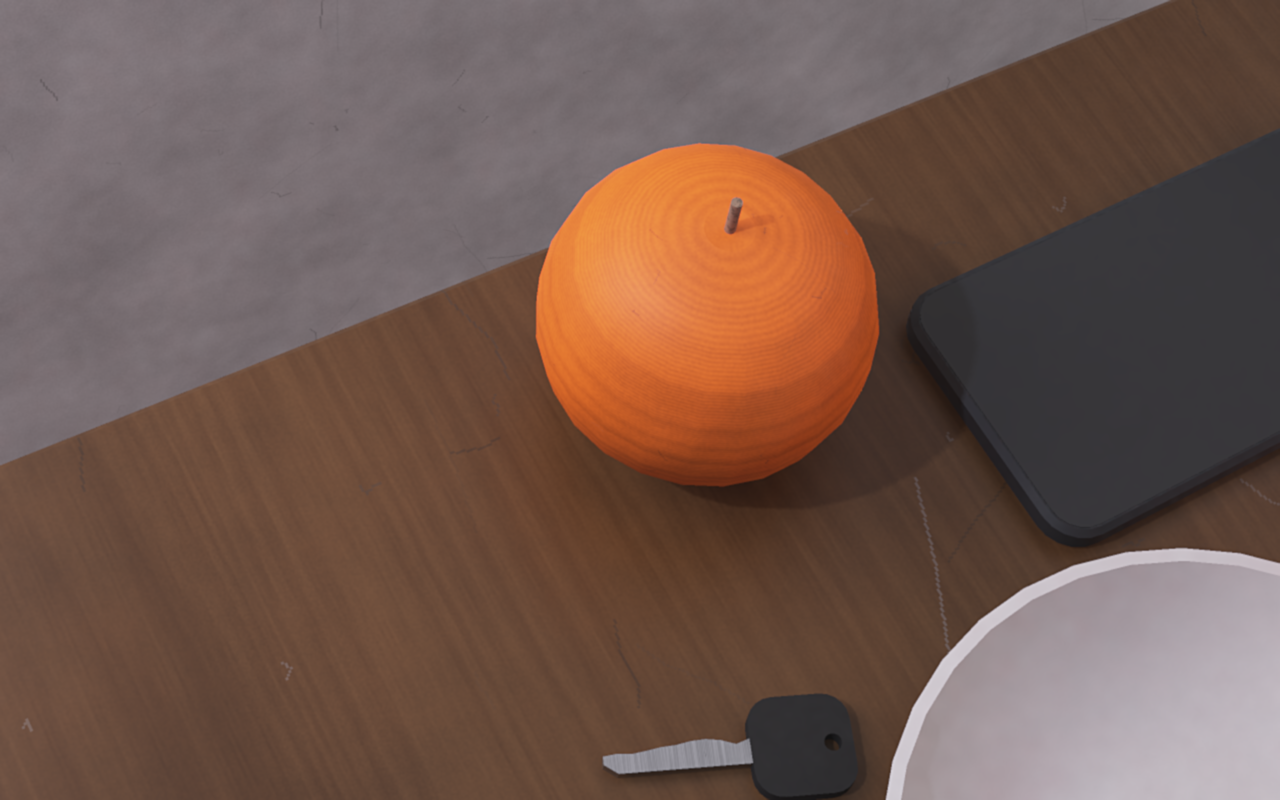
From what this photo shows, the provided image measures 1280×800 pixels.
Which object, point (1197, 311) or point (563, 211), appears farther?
point (563, 211)

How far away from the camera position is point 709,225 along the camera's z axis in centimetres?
46.4

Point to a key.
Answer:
[768,750]

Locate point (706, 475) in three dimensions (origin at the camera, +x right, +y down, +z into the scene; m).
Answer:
(0.014, 0.016, 0.480)

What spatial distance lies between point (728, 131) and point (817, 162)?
0.501 metres

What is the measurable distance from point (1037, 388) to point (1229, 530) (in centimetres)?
5.6

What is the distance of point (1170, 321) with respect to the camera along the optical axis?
1.773 ft

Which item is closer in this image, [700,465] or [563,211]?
[700,465]

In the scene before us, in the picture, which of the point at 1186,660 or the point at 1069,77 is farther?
the point at 1069,77

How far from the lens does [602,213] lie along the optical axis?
1.555 ft

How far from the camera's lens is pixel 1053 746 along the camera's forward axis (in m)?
0.485

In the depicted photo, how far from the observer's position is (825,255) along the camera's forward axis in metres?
0.469

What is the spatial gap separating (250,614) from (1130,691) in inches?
7.69

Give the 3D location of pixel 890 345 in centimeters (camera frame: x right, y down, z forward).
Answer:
(6.1, -1.3, 53.8)

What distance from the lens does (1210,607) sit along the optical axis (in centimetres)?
48.9

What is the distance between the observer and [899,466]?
0.522m

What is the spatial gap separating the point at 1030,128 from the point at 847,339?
0.432ft

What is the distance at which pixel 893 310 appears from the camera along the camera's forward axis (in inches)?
21.38
